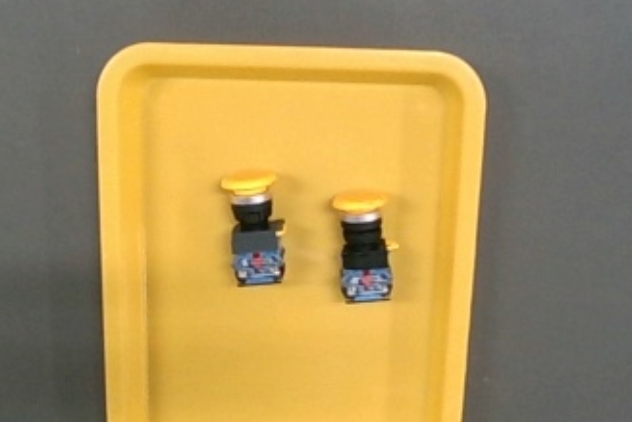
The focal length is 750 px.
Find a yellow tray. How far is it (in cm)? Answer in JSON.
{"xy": [272, 388], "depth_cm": 58.2}
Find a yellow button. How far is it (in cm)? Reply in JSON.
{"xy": [249, 184], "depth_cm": 51.4}
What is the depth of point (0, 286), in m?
0.58
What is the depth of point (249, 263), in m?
0.53
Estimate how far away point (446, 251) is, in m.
0.54
